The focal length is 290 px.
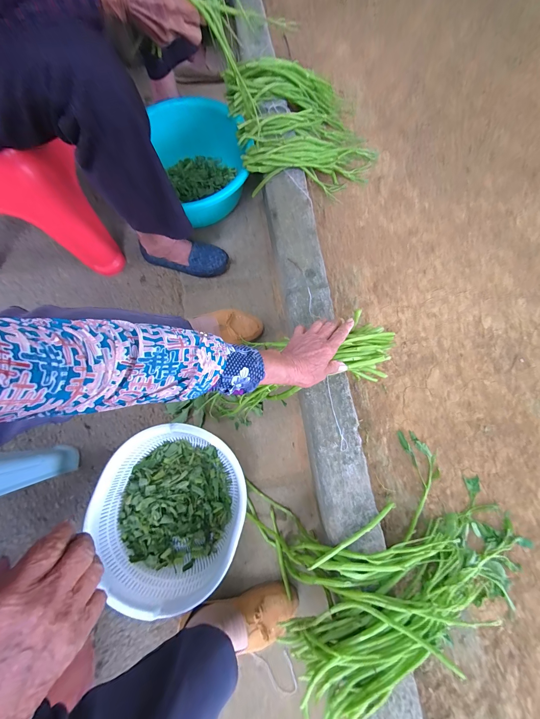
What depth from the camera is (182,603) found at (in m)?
0.499

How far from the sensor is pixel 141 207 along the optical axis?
0.506 m

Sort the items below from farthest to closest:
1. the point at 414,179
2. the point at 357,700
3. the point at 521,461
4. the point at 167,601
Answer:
the point at 414,179 → the point at 521,461 → the point at 167,601 → the point at 357,700

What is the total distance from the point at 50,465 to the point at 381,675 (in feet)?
2.178

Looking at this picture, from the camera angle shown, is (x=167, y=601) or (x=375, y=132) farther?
(x=375, y=132)

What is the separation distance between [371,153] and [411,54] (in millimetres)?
432

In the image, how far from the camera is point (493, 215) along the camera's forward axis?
0.720m

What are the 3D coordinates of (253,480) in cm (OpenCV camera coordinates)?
(-3.6, 27.1, 63.9)

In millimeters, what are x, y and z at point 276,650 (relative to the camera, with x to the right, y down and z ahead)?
(13, 578, 567)

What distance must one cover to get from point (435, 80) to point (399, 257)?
2.069 ft

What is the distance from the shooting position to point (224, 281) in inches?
30.14

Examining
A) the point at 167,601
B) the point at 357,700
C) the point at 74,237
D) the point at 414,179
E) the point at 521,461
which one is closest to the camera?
the point at 357,700

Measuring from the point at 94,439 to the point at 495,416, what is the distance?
34.56 inches

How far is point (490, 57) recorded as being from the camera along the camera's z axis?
0.860 metres

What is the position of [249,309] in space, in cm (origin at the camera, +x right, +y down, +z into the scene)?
(-5.0, -12.5, 71.1)

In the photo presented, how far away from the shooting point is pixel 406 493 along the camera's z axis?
0.552 meters

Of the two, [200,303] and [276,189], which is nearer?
[276,189]

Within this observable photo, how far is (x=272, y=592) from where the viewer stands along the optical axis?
554mm

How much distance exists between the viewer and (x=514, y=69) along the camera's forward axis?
0.839 meters

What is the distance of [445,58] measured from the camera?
0.869 metres

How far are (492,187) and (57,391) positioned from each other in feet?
3.360

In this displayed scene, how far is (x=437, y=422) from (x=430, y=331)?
0.199 meters

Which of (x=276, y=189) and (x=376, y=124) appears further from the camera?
(x=376, y=124)
